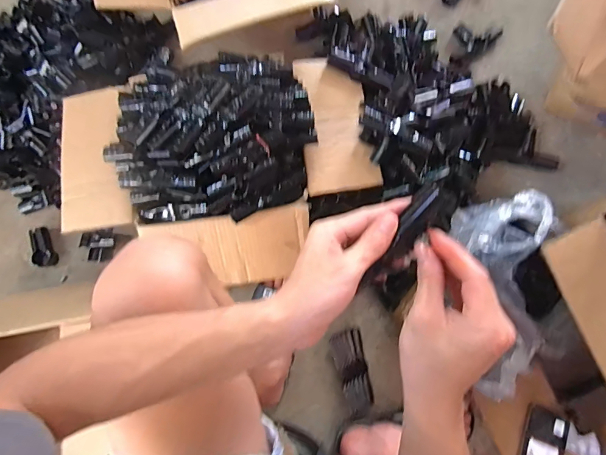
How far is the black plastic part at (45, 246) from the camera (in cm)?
77.7
